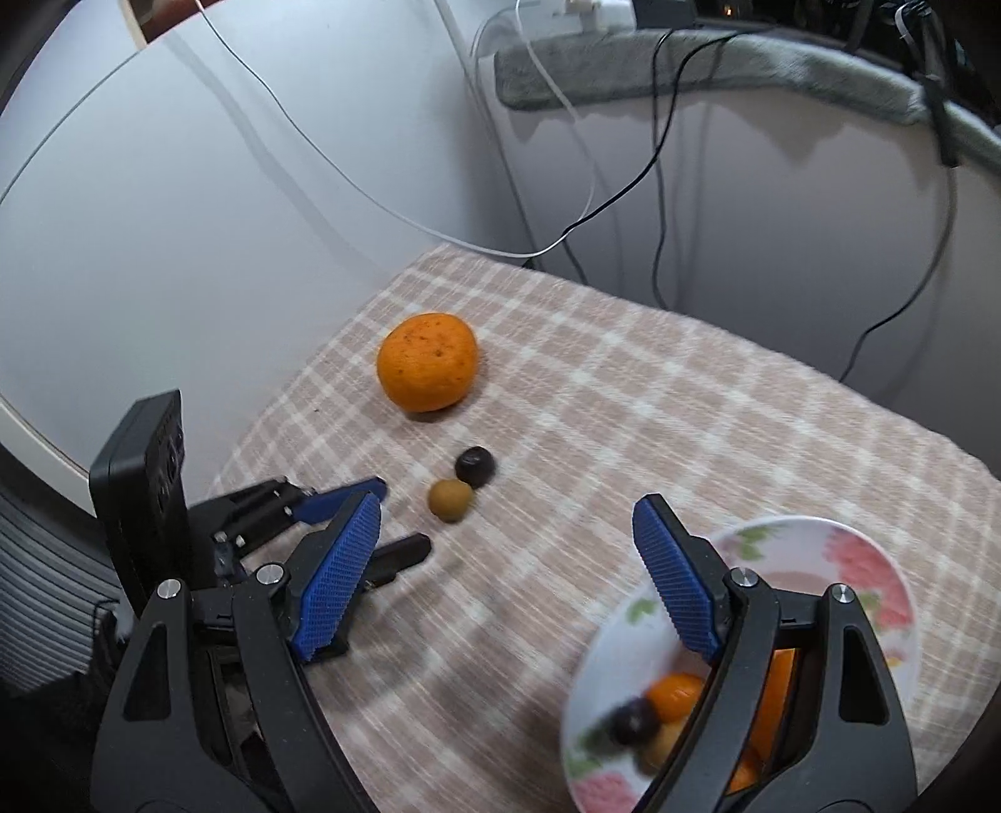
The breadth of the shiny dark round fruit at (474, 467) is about 0.023 meters.
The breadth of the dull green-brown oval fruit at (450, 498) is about 0.025 meters.
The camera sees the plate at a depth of 0.125 meters.
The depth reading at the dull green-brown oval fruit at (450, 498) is 0.212 meters.
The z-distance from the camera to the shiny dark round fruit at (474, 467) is 0.221 meters.
